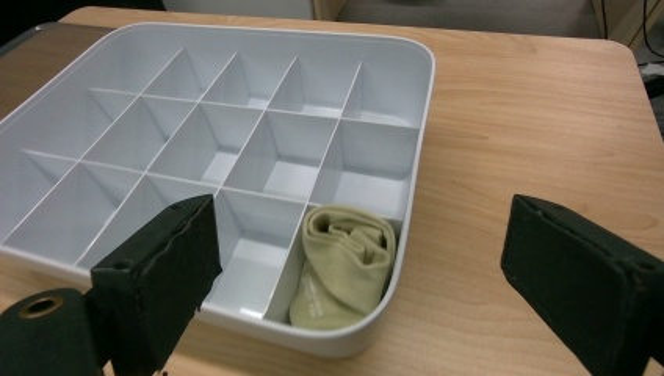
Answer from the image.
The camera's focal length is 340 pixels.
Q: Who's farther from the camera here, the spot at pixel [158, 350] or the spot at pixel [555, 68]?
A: The more distant is the spot at pixel [555, 68].
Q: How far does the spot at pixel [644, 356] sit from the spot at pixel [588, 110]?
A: That's roughly 12.7 in.
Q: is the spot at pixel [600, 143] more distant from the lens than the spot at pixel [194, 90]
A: No.
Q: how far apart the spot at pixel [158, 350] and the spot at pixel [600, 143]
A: It's about 13.7 in.
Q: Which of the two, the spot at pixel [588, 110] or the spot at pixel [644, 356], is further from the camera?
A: The farther one is the spot at pixel [588, 110].
